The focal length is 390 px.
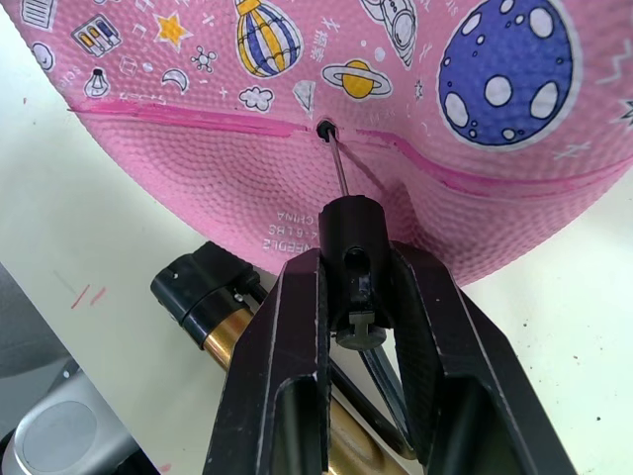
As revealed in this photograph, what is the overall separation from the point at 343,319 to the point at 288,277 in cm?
1.7

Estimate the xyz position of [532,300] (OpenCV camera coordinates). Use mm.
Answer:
(92, 28, 164)

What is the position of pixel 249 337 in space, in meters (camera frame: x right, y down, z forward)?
(-0.011, 0.018, 0.067)

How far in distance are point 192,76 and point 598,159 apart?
0.11 m

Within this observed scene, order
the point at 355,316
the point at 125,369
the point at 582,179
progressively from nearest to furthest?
the point at 582,179
the point at 355,316
the point at 125,369

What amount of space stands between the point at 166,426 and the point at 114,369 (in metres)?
0.05

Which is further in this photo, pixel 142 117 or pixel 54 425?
pixel 54 425

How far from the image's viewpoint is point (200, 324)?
0.645 feet

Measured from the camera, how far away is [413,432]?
2.86 inches

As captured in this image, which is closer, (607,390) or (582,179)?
(582,179)

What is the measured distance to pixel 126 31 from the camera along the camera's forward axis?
11.9 cm

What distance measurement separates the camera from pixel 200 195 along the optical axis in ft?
0.41

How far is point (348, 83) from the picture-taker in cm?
12.0

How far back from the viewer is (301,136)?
0.13 m

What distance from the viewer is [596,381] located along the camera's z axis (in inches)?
6.23

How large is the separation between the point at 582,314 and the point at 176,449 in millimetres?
228

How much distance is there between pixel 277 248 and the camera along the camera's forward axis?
12.8 cm
